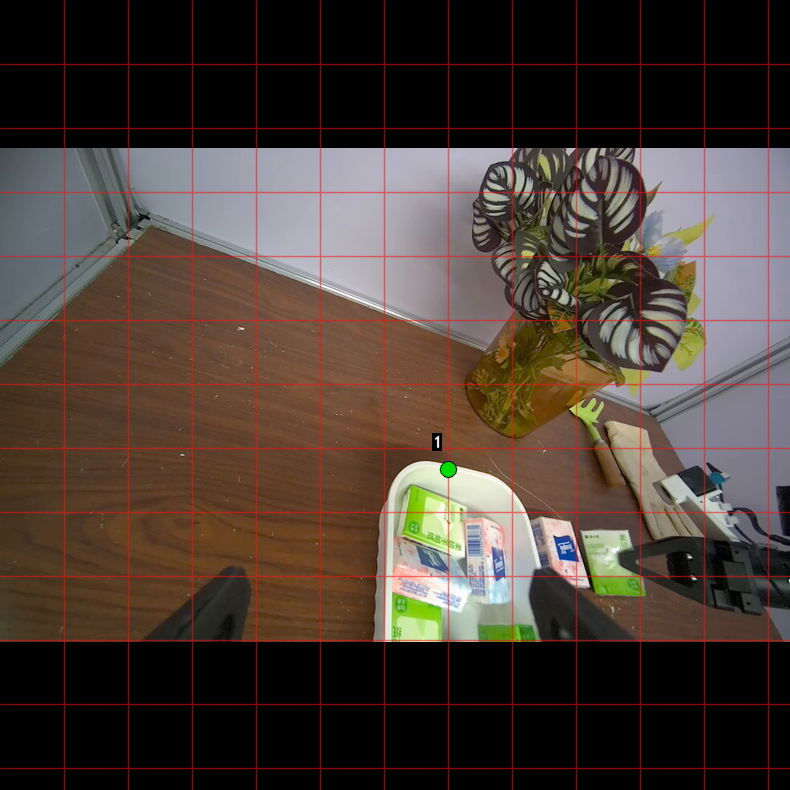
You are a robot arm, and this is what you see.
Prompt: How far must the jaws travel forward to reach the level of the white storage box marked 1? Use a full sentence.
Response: Projected onto the approach axis, the distance from the fingertips to the white storage box marked 1 comes to 7.2 in.

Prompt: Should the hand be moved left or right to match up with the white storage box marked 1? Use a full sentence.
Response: To line up with the white storage box marked 1, the gripper must shift right.

